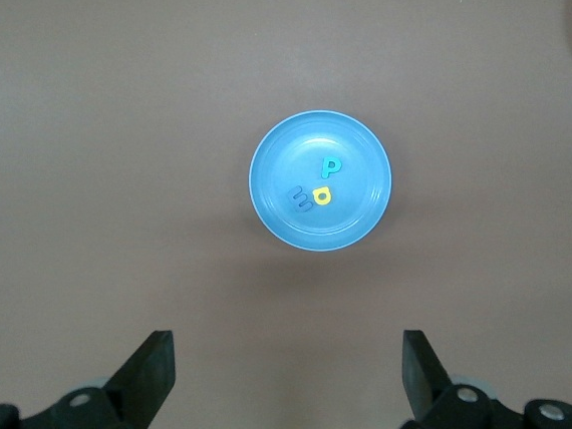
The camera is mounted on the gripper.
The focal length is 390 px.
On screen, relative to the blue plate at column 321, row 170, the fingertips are lower.
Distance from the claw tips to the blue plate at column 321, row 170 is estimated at 16 inches.
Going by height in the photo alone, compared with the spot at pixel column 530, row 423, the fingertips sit higher.
